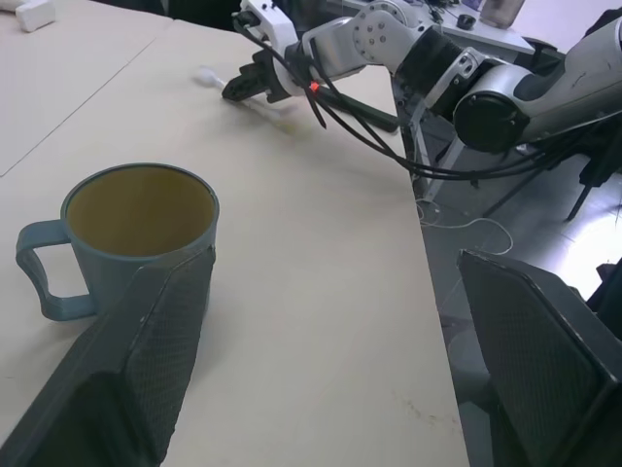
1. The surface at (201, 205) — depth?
As far as I can tell, the surface at (201, 205) is 23.2 centimetres from the camera.
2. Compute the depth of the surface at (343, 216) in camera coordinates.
The z-distance from the camera to the surface at (343, 216) is 36.7 centimetres.
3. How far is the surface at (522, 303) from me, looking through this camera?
As far as I can tell, the surface at (522, 303) is 7.4 centimetres from the camera.
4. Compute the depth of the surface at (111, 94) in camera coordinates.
From the viewpoint of this photo, the surface at (111, 94) is 44.8 centimetres away.
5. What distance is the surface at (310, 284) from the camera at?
The image puts the surface at (310, 284) at a depth of 30.0 centimetres.
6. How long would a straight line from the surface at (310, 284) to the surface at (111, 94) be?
Going straight from the surface at (310, 284) to the surface at (111, 94) covers 34.6 centimetres.
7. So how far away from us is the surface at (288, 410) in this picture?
From the lens, the surface at (288, 410) is about 23.0 centimetres away.
